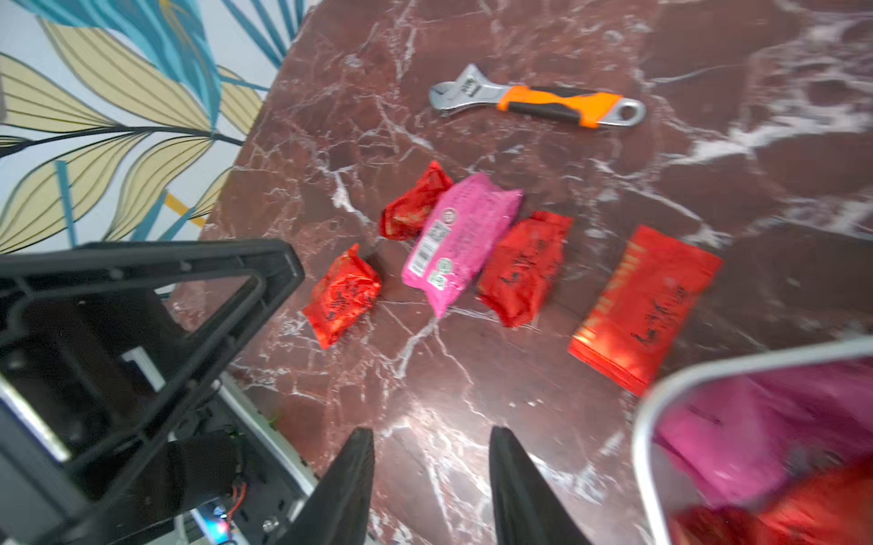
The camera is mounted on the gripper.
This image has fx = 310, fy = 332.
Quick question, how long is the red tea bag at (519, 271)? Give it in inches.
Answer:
3.4 inches
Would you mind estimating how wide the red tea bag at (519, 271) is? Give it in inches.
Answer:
2.0 inches
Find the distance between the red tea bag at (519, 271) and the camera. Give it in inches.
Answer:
9.4 inches
